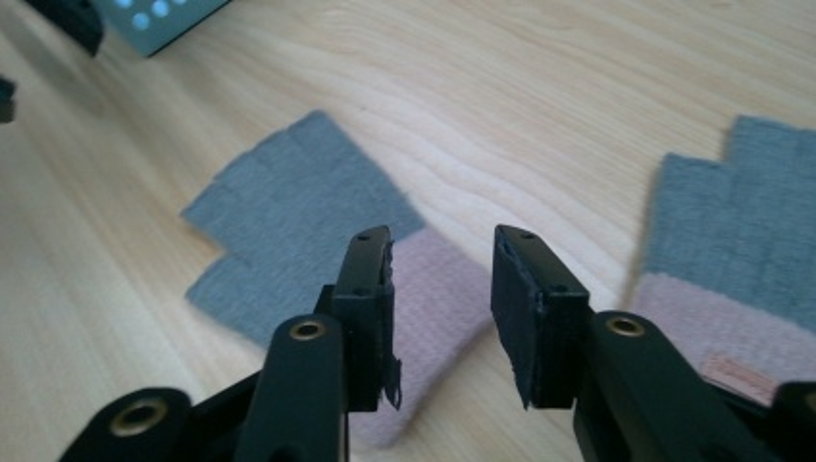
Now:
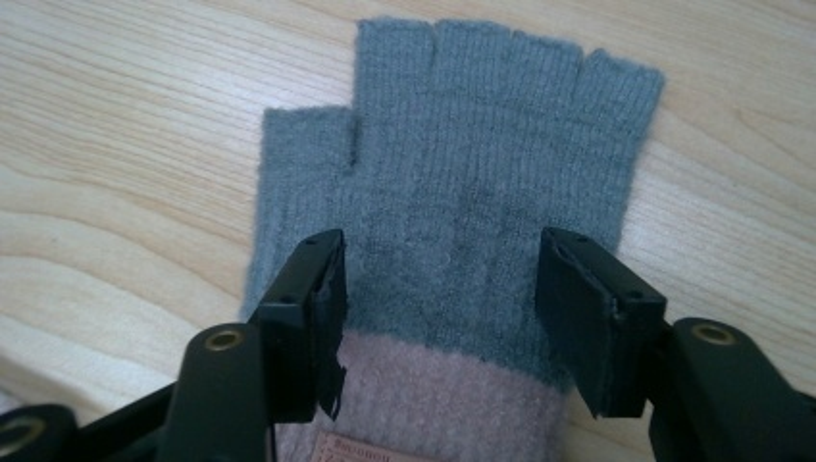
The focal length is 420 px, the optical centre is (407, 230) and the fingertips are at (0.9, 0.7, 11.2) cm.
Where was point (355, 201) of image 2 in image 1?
[728, 224]
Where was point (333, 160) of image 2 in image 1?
[716, 196]
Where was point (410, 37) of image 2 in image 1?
[783, 135]
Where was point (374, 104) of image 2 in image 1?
[748, 170]
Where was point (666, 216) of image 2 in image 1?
out of view
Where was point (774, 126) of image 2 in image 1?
out of view
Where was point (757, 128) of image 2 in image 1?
out of view
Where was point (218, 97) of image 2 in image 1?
[615, 136]
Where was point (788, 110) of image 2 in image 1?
out of view
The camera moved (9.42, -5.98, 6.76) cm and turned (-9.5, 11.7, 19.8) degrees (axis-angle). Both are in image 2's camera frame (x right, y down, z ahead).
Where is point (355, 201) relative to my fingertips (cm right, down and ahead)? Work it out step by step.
Match in image 1: (728, 224)
Lens distortion: small
Corrected for the turn = (728, 224) rotated by (9.5, -11.7, -19.8) degrees = (589, 73)
Parallax in x = 589 - 355 = 234 px
Pixels from centre = 589 - 407 = 182 px
Depth = (focal length × move right - pixels from centre × move ahead) / parallax = (420 × 9.42 - 182 × 6.76) / 234 = (3956.4 - 1230.32) / 234 = 2726.08 / 234 = 11.6 cm
Right of the camera = (x - centre x) × depth / focal length = (355 - 407) × 11.6 / 420 = -1.4 cm
Down from the camera = (y - centre y) × depth / focal length = (201 - 230) × 11.6 / 420 = -0.8 cm
From the fingertips = (right, down, depth) - fingertips = (-1.4, -0.8, 11.6) - (0.9, 0.7, 11.2) = (-2.3, -1.5, 0.4) cm
Would the fingertips close on that exact spot? maybe
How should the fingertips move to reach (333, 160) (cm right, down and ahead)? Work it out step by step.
Match in image 1: (716, 196)
Lens distortion: small
Corrected for the turn = (716, 196) rotated by (9.5, -11.7, -19.8) degrees = (573, 50)
Parallax in x = 573 - 333 = 240 px
Pixels from centre = 573 - 407 = 166 px
Depth = (focal length × move right - pixels from centre × move ahead) / parallax = (420 × 9.42 - 166 × 6.76) / 240 = (3956.4 - 1122.16) / 240 = 2834.24 / 240 = 11.8 cm
Right of the camera = (x - centre x) × depth / focal length = (333 - 407) × 11.8 / 420 = -2.1 cm
Down from the camera = (y - centre y) × depth / focal length = (160 - 230) × 11.8 / 420 = -2.0 cm
From the fingertips = (right, down, depth) - fingertips = (-2.1, -2.0, 11.8) - (0.9, 0.7, 11.2) = (-3.0, -2.7, 0.6) cm
Would the fingertips close on that exact spot? no
